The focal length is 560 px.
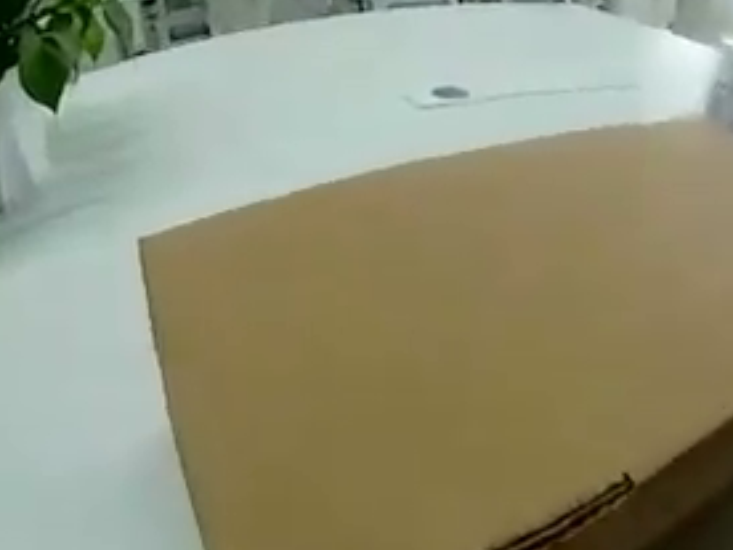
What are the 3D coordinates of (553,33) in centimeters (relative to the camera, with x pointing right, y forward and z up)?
(30.6, 84.8, 41.6)

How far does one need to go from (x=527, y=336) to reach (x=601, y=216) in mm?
66

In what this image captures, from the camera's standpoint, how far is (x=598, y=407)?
0.107 metres

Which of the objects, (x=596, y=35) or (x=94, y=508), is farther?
(x=596, y=35)

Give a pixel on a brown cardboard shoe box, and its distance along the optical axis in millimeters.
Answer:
(508,338), 126 millimeters

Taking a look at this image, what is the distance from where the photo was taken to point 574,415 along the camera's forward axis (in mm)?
106

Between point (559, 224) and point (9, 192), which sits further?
point (9, 192)

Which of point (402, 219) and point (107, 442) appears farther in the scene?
point (107, 442)

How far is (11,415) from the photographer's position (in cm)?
24.9

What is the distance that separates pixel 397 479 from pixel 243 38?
3.199ft

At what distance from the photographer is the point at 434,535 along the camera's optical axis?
0.290 feet

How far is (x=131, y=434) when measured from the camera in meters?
0.235

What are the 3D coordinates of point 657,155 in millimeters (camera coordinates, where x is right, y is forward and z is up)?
(118, 205, 52)

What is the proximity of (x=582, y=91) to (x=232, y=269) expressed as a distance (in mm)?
558

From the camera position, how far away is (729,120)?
371 millimetres

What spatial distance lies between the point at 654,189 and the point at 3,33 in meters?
0.480

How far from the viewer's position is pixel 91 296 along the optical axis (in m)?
0.327

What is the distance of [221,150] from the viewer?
0.497 metres
